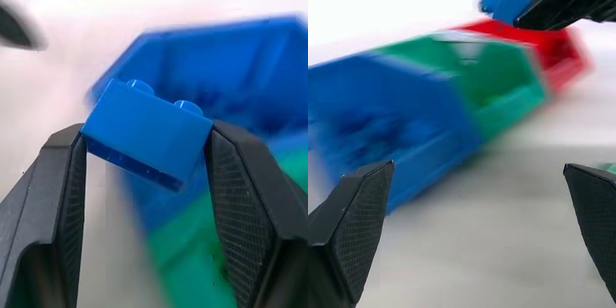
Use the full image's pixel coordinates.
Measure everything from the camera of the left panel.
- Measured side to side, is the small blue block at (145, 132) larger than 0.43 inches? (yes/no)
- yes
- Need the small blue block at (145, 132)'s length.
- 1.3 inches
